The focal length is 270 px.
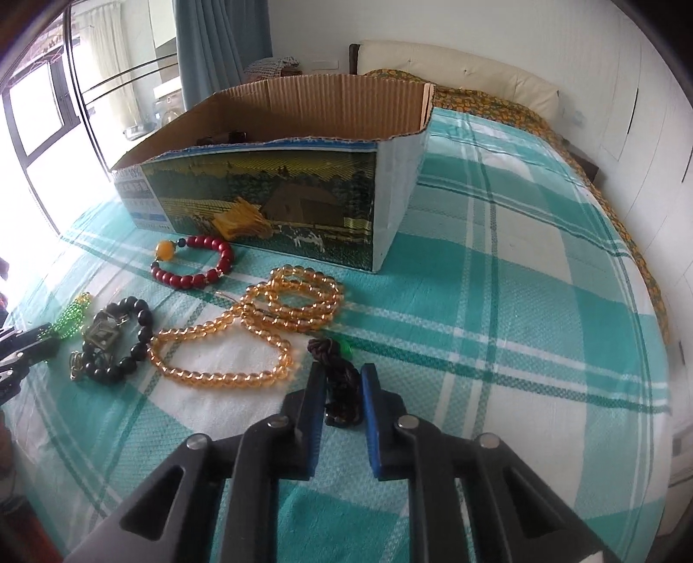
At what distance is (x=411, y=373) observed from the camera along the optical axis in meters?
0.130

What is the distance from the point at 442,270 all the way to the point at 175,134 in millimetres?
343

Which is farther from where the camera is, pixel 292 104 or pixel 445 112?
pixel 445 112

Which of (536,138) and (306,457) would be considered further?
(536,138)

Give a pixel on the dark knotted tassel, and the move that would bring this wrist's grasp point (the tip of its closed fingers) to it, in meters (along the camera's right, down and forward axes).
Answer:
(340, 381), offset (-0.002, 0.001, -0.012)

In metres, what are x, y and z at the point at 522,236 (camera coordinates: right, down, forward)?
(0.158, -0.055, 0.188)

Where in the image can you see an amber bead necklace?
(260, 320)

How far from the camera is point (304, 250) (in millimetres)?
173

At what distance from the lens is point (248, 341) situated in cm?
14.3

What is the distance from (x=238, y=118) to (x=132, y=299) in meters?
0.287

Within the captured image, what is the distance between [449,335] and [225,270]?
15.2 centimetres

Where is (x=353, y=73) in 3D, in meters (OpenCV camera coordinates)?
(0.101, -1.916, 1.647)

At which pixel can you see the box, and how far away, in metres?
(277, 182), 0.132 metres

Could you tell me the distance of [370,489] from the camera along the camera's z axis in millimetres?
96

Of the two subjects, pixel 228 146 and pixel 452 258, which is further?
pixel 452 258

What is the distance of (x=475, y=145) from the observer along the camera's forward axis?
312 millimetres

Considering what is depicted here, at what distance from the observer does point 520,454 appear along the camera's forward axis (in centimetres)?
9.6

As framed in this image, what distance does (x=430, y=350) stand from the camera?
13.6 cm

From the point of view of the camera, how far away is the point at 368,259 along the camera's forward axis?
0.524ft

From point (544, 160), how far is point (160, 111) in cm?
299.7
